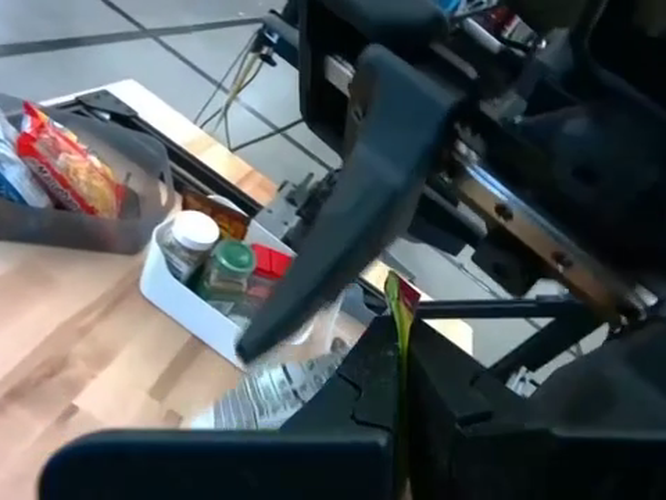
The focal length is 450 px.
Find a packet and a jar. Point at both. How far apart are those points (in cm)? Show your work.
Packet: at (74, 174), depth ≈ 45.2 cm
Jar: at (190, 234), depth ≈ 44.6 cm
Gap across the image ≈ 13.6 cm
Depth gap = 45.2 - 44.6 = 0.6 cm
Straight-line distance = √(gap across the image² + depth gap²) = √(13.6² + 0.6²) = 13.6 cm
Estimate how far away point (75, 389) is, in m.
0.394
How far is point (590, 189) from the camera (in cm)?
11.5
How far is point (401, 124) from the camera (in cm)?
11.3
